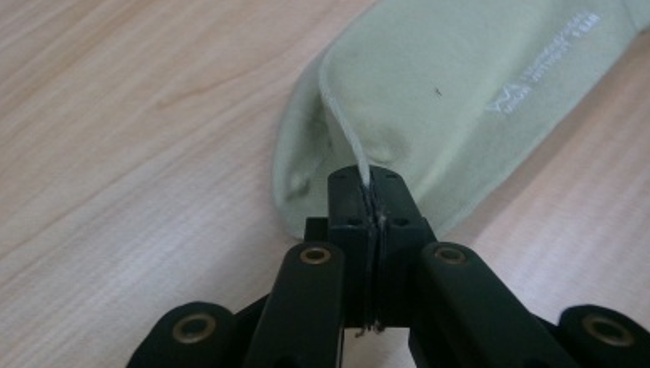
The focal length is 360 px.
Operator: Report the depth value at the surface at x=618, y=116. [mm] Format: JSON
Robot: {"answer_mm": 132}
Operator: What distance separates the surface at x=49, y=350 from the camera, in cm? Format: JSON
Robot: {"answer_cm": 11.2}
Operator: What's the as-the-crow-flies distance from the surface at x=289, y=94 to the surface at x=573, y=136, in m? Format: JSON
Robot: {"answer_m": 0.104}
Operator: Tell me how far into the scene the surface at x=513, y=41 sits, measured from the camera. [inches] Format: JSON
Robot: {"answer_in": 4.6}
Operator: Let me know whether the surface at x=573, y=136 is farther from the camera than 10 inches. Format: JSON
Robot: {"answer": false}
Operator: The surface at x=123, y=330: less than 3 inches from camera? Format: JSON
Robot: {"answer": false}
